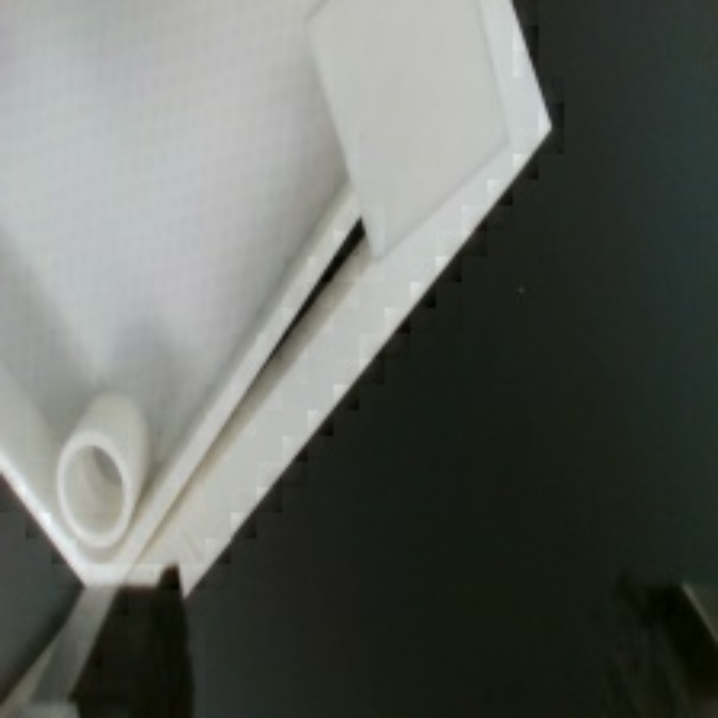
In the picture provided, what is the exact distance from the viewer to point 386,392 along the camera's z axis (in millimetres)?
254

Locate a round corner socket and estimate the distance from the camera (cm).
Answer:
[104,482], 24.4 cm

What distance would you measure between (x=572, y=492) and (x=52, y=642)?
0.28 m

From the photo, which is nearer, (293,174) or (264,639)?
(293,174)

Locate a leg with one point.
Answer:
[418, 129]

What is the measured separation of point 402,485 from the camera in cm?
26.5

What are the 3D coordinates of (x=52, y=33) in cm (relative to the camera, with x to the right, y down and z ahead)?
(-12.9, -7.5, 21.0)

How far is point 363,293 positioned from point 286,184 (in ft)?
0.16

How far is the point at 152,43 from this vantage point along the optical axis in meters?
0.21

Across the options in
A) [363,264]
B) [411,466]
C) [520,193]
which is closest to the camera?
[363,264]

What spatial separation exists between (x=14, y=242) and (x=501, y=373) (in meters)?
0.23

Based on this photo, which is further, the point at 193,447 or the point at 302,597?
the point at 302,597

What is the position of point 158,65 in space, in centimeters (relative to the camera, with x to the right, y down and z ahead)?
(-8.7, -6.9, 21.5)

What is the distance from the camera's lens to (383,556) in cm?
27.4

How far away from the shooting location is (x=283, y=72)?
21.9 cm

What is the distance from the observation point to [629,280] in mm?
249

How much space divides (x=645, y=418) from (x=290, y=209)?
19.2 centimetres

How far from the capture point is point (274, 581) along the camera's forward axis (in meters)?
0.27

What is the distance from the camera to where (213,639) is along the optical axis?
0.28 metres
